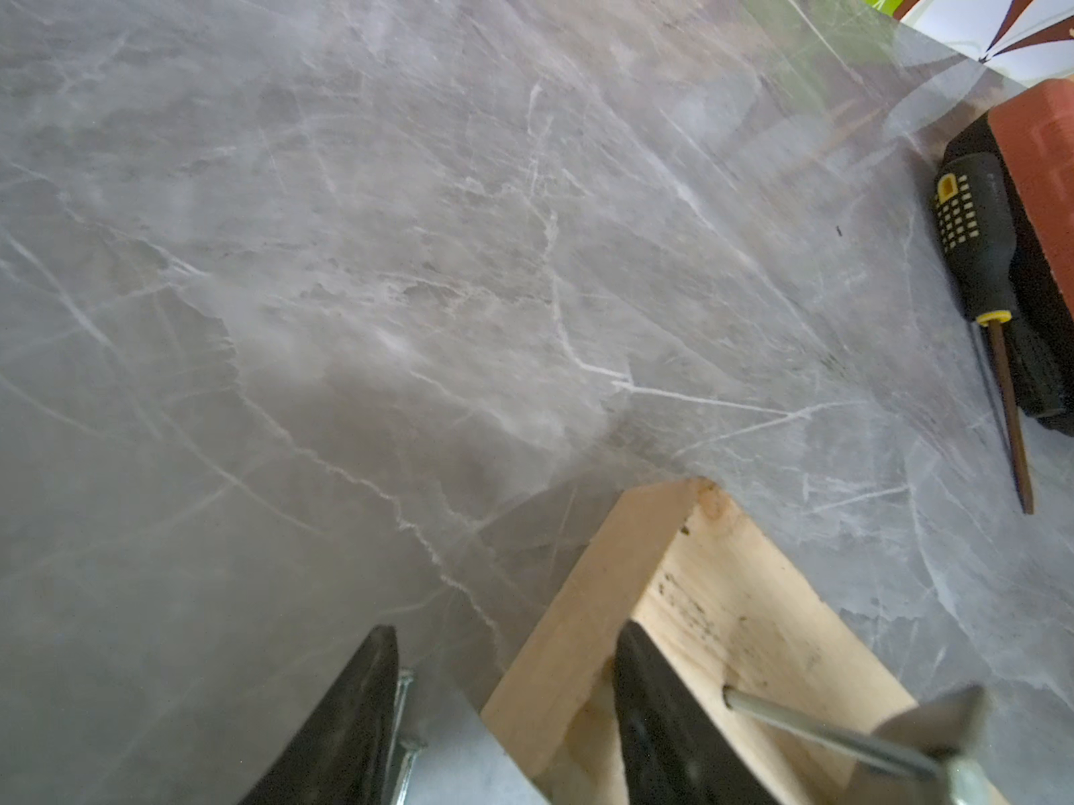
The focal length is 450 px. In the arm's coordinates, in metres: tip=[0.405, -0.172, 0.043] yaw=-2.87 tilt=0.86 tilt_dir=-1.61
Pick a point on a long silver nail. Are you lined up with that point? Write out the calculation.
Long silver nail: pixel (821, 735)
Where the gripper would land if lowered straight down: (461, 631)
Gap right in the image ≈ 0.057 m
Gap up in the image ≈ -0.013 m
Image right, in the arm's axes = (cos(yaw), sin(yaw)) = (cos(-2.87), sin(-2.87)) = (-0.963, -0.268)
Image up, in the arm's axes = (-sin(yaw), cos(yaw)) = (0.268, -0.963)
Move = gap right · image right + gap up · image up = 0.057 · (-0.963, -0.268) + (-0.013) · (0.268, -0.963) = (-0.058, -0.003) m
Goal = tip + move = (0.405, -0.172) + (-0.058, -0.003) = (0.347, -0.175) m
Length of the move = √((-0.058)² + (-0.003)²) = 0.058 m
Lined up (within 0.02 m)? 0.058 ≥ 0.02, so no
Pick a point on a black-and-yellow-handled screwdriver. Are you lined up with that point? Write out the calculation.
Black-and-yellow-handled screwdriver: pixel (977, 237)
Where the gripper would land if lowered straight down: (461, 631)
Gap right in the image ≈ 0.286 m
Gap up in the image ≈ 0.179 m
Image right, in the arm's axes = (cos(yaw), sin(yaw)) = (cos(-2.87), sin(-2.87)) = (-0.963, -0.268)
Image up, in the arm's axes = (-sin(yaw), cos(yaw)) = (0.268, -0.963)
Move = gap right · image right + gap up · image up = 0.286 · (-0.963, -0.268) + 0.179 · (0.268, -0.963) = (-0.227, -0.249) m
Goal = tip + move = (0.405, -0.172) + (-0.227, -0.249) = (0.178, -0.421) m
Length of the move = √((-0.227)² + (-0.249)²) = 0.337 m
Lined up (within 0.02 m)? 0.337 ≥ 0.02, so no
